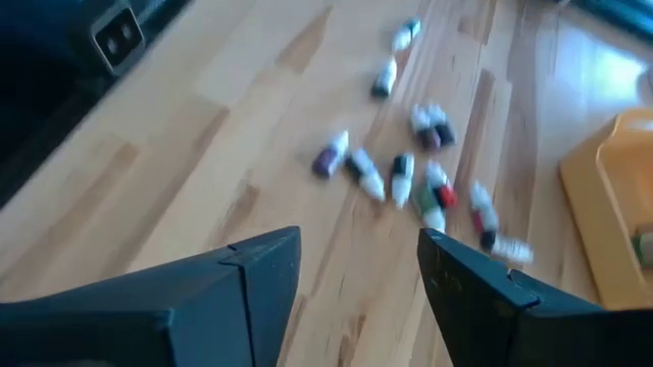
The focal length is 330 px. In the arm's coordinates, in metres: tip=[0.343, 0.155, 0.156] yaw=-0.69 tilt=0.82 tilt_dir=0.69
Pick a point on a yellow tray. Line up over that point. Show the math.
Yellow tray: at (604, 210)
Going straight down, the gripper lands at: (303, 296)
Gap right in the picture ≈ 0.267 m
Gap up in the picture ≈ 0.077 m
Picture right, in the arm's axes = (cos(yaw), sin(yaw)) = (cos(-0.69), sin(-0.69)) = (0.771, -0.637)
Picture up, in the arm's axes = (-sin(yaw), cos(yaw)) = (0.637, 0.771)
Move = gap right × picture right + gap up × picture up = 0.267 × (0.771, -0.637) + 0.077 × (0.637, 0.771) = (0.255, -0.111) m
Target = tip + move = (0.343, 0.155) + (0.255, -0.111) = (0.598, 0.044) m
Length of the move = √(0.255² + (-0.111)²) = 0.278 m
Lined up before the move (within 0.02 m)? 0.278 ≥ 0.02, so no
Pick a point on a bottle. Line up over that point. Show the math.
Bottle: at (330, 158)
Going straight down, the gripper lands at: (303, 296)
Gap right in the picture ≈ 0.014 m
Gap up in the picture ≈ 0.112 m
Picture right, in the arm's axes = (cos(yaw), sin(yaw)) = (cos(-0.69), sin(-0.69)) = (0.771, -0.637)
Picture up, in the arm's axes = (-sin(yaw), cos(yaw)) = (0.637, 0.771)
Move = gap right × picture right + gap up × picture up = 0.014 × (0.771, -0.637) + 0.112 × (0.637, 0.771) = (0.082, 0.077) m
Target = tip + move = (0.343, 0.155) + (0.082, 0.077) = (0.425, 0.232) m
Length of the move = √(0.082² + 0.077²) = 0.112 m
Lined up before the move (within 0.02 m)? 0.112 ≥ 0.02, so no
